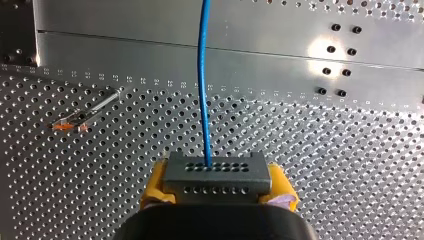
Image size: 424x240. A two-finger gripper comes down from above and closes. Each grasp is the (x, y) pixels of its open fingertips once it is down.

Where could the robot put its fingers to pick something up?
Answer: [[44, 119], [112, 117]]

